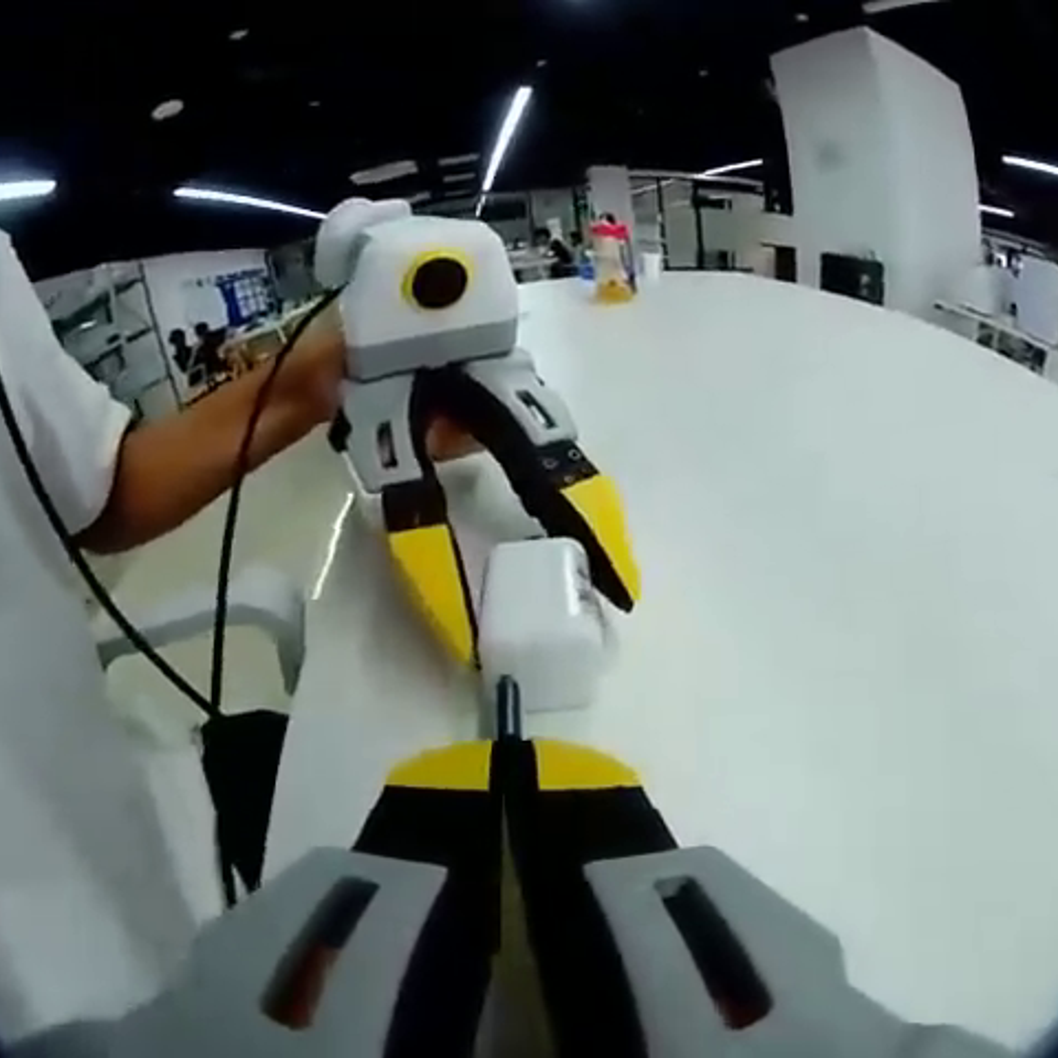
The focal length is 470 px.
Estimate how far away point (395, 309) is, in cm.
16.2
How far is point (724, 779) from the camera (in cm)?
11.1
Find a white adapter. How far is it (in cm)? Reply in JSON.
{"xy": [543, 618], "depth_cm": 13.6}
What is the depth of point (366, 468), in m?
0.179
